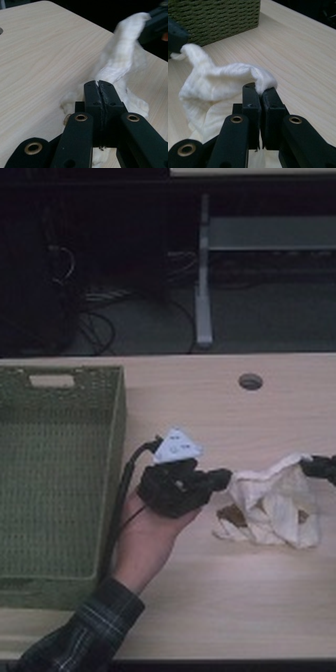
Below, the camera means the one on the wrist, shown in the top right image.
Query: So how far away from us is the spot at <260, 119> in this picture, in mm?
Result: The depth is 75 millimetres.
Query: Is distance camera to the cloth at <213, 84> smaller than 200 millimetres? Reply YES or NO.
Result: YES
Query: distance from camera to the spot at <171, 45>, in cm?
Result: It's roughly 14.8 centimetres from the lens.
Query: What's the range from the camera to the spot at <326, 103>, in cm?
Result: I'd say 26.4 centimetres.
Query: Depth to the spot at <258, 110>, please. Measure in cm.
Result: Close to 7.4 centimetres.
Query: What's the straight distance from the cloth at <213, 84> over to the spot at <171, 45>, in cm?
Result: Just about 6.6 centimetres.
